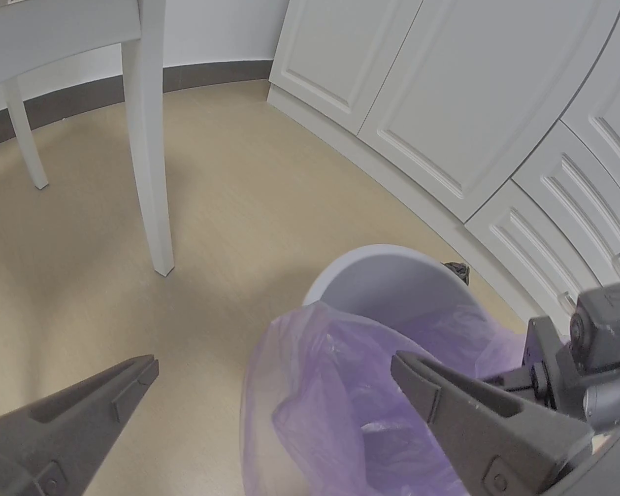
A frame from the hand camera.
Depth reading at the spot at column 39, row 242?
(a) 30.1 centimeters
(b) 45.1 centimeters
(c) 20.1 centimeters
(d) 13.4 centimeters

a

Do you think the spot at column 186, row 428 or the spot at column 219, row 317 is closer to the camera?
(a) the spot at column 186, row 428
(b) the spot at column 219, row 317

a

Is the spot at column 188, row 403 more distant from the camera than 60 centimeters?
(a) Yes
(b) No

b

